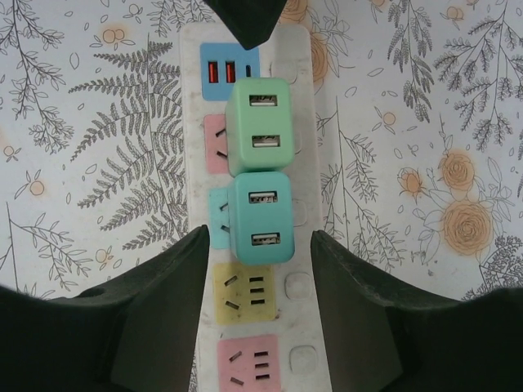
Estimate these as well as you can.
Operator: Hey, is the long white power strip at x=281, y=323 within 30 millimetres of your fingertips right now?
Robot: no
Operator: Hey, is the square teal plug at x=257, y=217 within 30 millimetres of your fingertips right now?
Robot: yes
